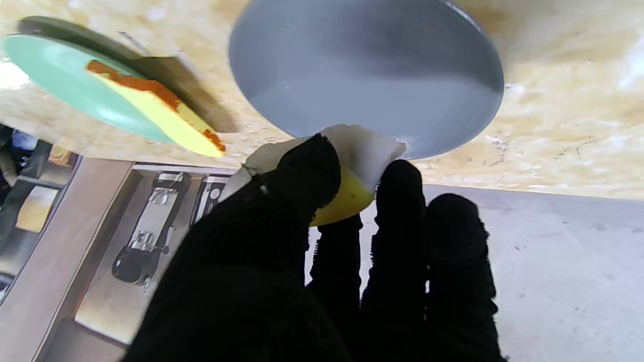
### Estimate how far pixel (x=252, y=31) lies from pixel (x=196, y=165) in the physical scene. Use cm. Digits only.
42.2

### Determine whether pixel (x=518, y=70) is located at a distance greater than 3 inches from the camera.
yes

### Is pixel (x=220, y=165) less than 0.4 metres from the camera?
no

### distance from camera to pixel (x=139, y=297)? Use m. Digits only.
0.461

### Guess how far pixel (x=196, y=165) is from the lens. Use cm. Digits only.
53.0

